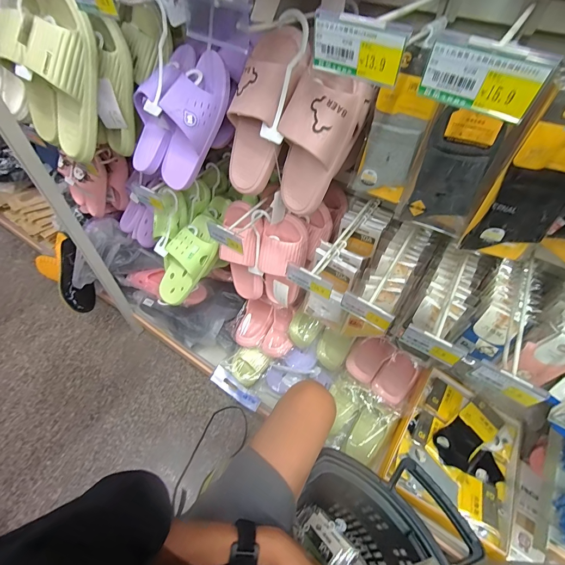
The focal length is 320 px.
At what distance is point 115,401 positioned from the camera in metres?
1.07

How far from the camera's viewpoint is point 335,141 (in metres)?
0.47

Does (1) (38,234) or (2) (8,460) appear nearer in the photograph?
(2) (8,460)

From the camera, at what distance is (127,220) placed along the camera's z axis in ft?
3.23

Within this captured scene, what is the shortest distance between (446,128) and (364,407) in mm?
726

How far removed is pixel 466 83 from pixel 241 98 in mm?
363

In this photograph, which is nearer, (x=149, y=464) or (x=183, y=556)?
(x=183, y=556)

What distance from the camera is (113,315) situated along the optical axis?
4.189ft

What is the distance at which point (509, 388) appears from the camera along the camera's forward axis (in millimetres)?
422

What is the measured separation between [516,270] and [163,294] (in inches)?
30.61

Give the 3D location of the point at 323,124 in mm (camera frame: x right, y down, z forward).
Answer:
(57, -223, 448)

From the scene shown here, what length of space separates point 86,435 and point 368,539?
863mm

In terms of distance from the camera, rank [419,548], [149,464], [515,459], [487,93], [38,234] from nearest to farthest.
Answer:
[487,93]
[419,548]
[515,459]
[149,464]
[38,234]

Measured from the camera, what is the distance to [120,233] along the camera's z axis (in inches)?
40.35

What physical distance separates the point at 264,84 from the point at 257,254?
0.34 m

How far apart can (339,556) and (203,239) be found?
29.26 inches

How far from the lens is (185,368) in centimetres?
114.1

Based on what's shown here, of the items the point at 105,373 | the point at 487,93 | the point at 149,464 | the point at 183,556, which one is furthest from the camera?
the point at 105,373

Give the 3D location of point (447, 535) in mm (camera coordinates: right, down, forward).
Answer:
(295, 453, 568)

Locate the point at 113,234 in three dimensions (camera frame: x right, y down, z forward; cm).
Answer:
(-50.5, -14.4, 95.0)

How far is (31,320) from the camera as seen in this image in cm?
124.9

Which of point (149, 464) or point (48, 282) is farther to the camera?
point (48, 282)

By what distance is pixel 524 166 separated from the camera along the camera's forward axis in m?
0.41
